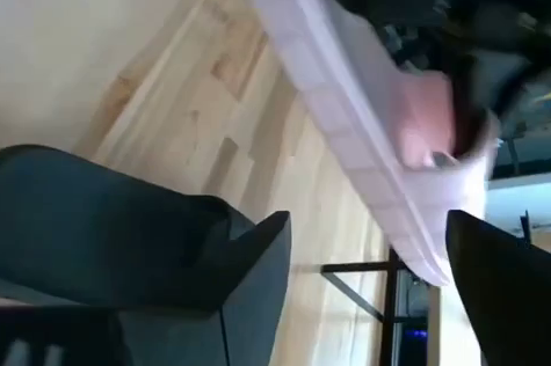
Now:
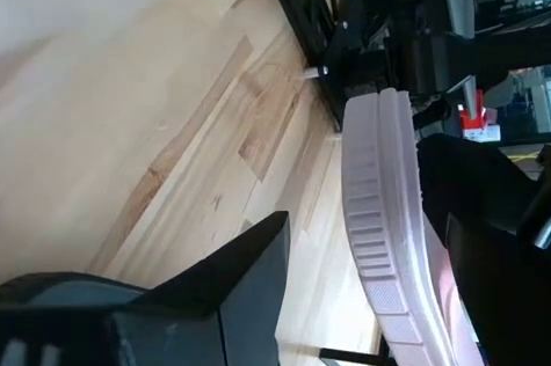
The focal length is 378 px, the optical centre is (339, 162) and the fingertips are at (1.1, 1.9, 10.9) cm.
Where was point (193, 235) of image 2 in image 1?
[173, 143]
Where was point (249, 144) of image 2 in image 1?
[222, 65]
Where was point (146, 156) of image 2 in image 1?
[115, 65]
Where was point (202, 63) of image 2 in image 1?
out of view
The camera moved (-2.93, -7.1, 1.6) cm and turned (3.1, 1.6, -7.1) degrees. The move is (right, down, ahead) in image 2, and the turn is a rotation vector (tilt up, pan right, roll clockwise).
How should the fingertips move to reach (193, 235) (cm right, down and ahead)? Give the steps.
Match in image 1: (173, 143)
Lens distortion: small
Corrected for the turn = (173, 143) rotated by (-3.1, -1.6, 7.1) degrees = (163, 142)
Shift in y = 142 - 235 = -93 px
Pixels from centre = 142 - 162 = -20 px
Depth = (focal length * move down - pixels from centre * move ahead) / shift = (378 * (-7.1) - (-20) * 1.6) / (-93) = (-2683.8 - (-32)) / (-93) = -2651.8 / (-93) = 28.5 cm
Right of the camera = (x - centre x) * depth / focal length = (193 - 339) * 28.5 / 378 = -11.0 cm
Down from the camera = (y - centre y) * depth / focal length = (235 - 162) * 28.5 / 378 = 5.5 cm
Offset = (right, down, depth) - fingertips = (-11.0, 5.5, 28.5) - (1.1, 1.9, 10.9) = (-12.1, 3.6, 17.6) cm
Between the fingers? no
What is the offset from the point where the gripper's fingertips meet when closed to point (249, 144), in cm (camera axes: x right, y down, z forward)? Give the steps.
Match in image 1: (222, 65)
Lens distortion: small
Corrected for the turn = (222, 65) rotated by (-3.1, -1.6, 7.1) degrees = (224, 72)
Shift in y = 72 - 144 = -72 px
Pixels from centre = 72 - 162 = -90 px
Depth = (focal length * move down - pixels from centre * move ahead) / shift = (378 * (-7.1) - (-90) * 1.6) / (-72) = (-2683.8 - (-144)) / (-72) = -2539.8 / (-72) = 35.3 cm
Right of the camera = (x - centre x) * depth / focal length = (249 - 339) * 35.3 / 378 = -8.4 cm
Down from the camera = (y - centre y) * depth / focal length = (144 - 162) * 35.3 / 378 = -1.7 cm
Offset = (right, down, depth) - fingertips = (-8.4, -1.7, 35.3) - (1.1, 1.9, 10.9) = (-9.5, -3.6, 24.4) cm
Between the fingers? no
